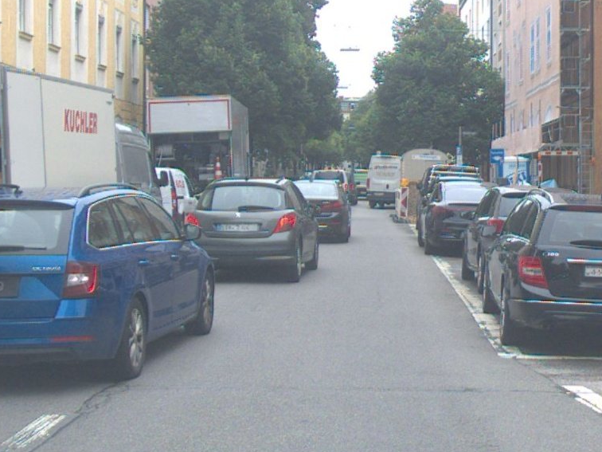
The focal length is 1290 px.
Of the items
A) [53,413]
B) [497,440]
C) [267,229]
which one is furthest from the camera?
[267,229]

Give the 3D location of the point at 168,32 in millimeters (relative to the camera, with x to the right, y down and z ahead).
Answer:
(-5880, -8229, 58139)

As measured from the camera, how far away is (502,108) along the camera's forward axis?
74.4 m

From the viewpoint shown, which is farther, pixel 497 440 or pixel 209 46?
pixel 209 46

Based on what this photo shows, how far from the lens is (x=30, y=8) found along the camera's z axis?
43.2m

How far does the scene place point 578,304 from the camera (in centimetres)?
1137

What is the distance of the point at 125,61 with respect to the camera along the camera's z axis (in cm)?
5840

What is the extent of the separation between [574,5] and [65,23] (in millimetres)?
19966

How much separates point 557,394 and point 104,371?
3.36m

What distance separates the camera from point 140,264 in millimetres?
10233

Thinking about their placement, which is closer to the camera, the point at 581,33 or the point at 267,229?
the point at 267,229

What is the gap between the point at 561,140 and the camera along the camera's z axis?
4676 cm

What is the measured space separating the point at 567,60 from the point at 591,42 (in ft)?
24.2

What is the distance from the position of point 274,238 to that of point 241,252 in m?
0.50

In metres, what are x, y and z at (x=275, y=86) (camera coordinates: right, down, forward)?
(-1.11, -5.88, 57.17)

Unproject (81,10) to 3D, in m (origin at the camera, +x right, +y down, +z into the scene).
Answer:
(-8.38, -7.93, 50.57)

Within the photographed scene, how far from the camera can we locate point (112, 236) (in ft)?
33.3

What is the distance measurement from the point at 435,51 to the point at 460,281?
178ft

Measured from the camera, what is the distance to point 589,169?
157ft

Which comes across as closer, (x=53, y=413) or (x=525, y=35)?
(x=53, y=413)

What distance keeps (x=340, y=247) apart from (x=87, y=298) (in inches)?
765

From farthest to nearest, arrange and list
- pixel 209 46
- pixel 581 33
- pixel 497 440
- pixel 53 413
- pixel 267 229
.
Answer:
1. pixel 209 46
2. pixel 581 33
3. pixel 267 229
4. pixel 53 413
5. pixel 497 440

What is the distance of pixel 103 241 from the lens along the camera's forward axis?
10099 millimetres
